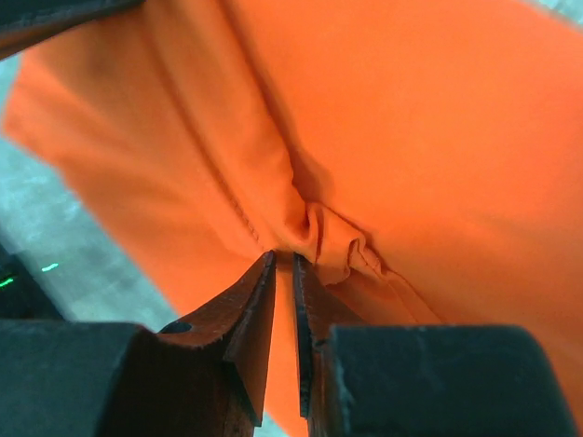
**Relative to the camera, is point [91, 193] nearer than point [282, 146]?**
No

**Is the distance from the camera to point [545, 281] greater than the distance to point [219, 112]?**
No

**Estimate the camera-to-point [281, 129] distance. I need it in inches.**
5.6 inches

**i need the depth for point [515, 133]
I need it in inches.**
3.8 inches

